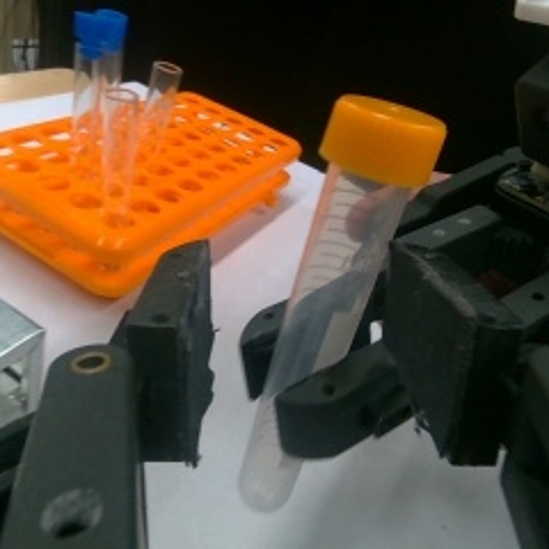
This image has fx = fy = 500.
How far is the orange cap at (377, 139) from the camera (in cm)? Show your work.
True size ≈ 2.1 cm
Edges: (327, 123), (436, 159)
Apparent size = √((436 − 327)² + (159 − 123)²) = 115 px
Depth = focal length × true size / apparent size = 500 × 2.1 / 115 = 9.1 cm
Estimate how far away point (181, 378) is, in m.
0.076
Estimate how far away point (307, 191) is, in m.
0.471
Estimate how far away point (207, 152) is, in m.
0.357
